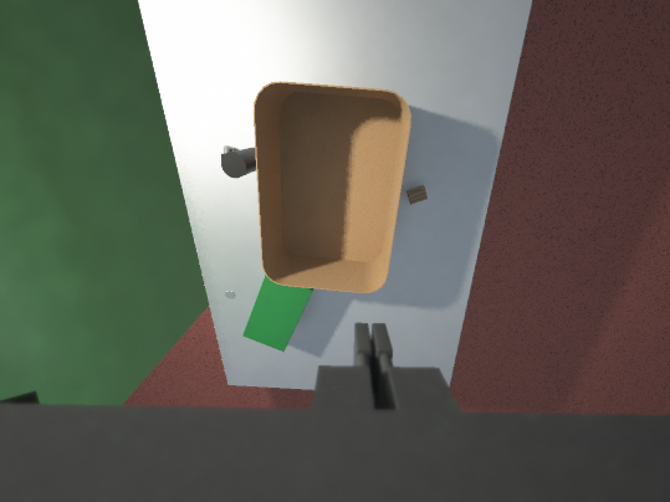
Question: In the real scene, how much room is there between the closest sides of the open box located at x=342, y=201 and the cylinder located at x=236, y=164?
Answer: around 1.0 inches

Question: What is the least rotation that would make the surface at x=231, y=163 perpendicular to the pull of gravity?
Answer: around 0°

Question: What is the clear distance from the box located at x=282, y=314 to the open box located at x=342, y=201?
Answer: around 0.3 inches

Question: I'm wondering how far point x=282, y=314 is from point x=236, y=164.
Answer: around 10.7 inches

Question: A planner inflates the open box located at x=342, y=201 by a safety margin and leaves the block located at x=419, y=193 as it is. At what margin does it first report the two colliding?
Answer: around 0.9 inches

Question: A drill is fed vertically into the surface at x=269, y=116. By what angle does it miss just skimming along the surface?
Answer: around 0°

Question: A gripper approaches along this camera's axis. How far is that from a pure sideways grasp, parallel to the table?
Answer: around 67°

